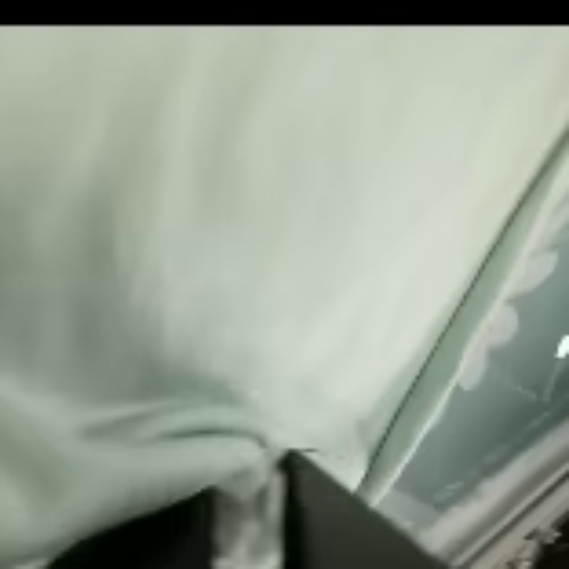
Say the depth of the spot at pixel (227, 344). I need it in mm. Roughly is fine. Answer in JSON. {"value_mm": 172}
Say the depth of the spot at pixel (384, 289). I need it in mm. Roughly is fine. Answer in JSON. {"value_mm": 210}
Say the depth of the spot at pixel (224, 147). I need it in mm. Roughly is fine. Answer in JSON. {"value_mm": 143}
Say the depth of the spot at pixel (38, 71). I need it in mm. Roughly is fine. Answer in JSON. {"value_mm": 111}
Say the depth of the spot at pixel (304, 56). I need it in mm. Roughly is fine. Answer in JSON. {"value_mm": 147}
Say the depth of the spot at pixel (421, 82). I need it in mm. Roughly is fine. Answer in JSON. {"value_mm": 176}
What distance separates the spot at pixel (465, 162) from the camera in mm? Roughly is fine. Answer in JSON. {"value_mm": 207}
